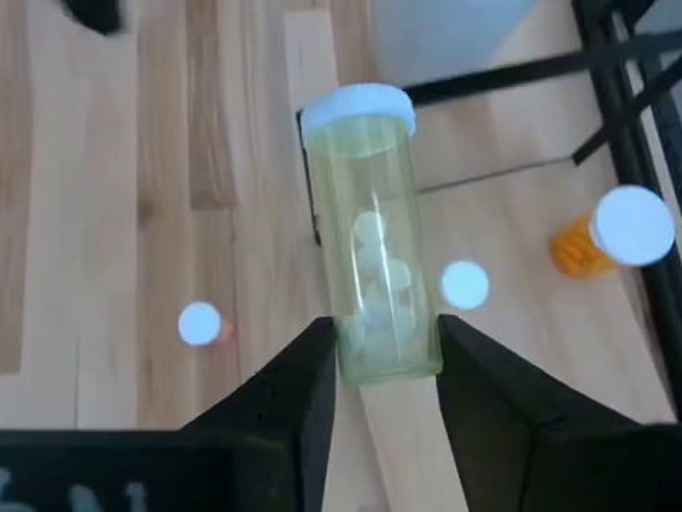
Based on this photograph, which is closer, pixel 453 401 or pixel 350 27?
pixel 453 401

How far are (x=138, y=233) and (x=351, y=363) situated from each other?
0.32 meters

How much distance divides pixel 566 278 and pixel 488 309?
0.06m

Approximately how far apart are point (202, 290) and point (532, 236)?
9.83 inches

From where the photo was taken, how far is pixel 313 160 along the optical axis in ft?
0.35

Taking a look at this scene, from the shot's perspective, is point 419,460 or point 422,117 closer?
point 419,460

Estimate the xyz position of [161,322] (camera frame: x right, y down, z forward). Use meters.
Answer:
(-0.138, 0.051, 0.354)

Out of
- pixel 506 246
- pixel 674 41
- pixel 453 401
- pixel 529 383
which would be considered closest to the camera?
pixel 529 383

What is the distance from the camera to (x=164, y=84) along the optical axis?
403mm

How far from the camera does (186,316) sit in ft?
0.97

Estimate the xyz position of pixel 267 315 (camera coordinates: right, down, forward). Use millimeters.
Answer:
(-57, 46, 357)

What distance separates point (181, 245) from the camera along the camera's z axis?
1.211 ft

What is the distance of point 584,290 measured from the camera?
0.32m

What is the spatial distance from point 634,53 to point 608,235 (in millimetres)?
97

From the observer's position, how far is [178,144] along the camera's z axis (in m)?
0.39

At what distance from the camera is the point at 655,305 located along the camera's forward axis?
359 mm

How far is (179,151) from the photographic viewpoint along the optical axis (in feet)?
1.27
